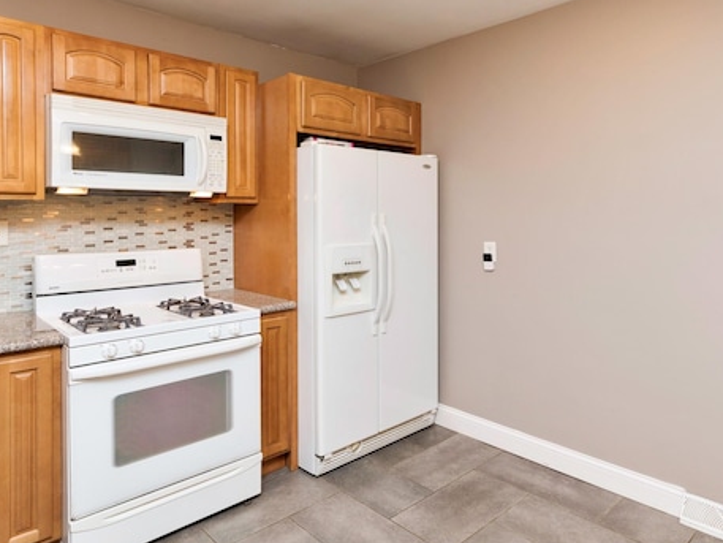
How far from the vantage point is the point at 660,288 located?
2451 mm

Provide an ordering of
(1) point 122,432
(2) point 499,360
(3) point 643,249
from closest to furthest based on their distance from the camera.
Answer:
(1) point 122,432
(3) point 643,249
(2) point 499,360

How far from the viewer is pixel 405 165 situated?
3.06m

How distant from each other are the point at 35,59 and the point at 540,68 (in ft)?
7.92

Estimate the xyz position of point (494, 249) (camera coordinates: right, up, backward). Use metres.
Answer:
(0.78, 0.13, -3.11)

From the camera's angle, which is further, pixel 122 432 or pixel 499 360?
pixel 499 360

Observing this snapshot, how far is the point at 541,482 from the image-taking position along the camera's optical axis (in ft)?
8.90

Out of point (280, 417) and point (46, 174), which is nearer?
point (46, 174)

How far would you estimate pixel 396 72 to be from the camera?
3.63 metres

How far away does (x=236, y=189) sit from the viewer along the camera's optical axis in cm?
284

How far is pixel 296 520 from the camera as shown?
235cm

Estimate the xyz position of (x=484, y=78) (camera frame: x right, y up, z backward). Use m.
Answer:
(0.73, 1.13, -3.11)

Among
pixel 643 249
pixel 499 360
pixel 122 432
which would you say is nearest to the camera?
pixel 122 432

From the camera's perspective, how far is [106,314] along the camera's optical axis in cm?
232

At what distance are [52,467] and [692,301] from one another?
2.75 metres

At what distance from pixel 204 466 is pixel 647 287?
7.20ft

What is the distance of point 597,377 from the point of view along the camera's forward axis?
8.85ft

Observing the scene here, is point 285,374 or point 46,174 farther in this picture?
point 285,374

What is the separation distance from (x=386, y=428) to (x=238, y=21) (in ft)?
8.13

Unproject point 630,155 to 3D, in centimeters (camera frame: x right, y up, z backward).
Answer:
(128, 55, -252)

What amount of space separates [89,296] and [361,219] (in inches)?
55.5

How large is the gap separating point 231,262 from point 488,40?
2.01 metres

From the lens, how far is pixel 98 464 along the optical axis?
201cm
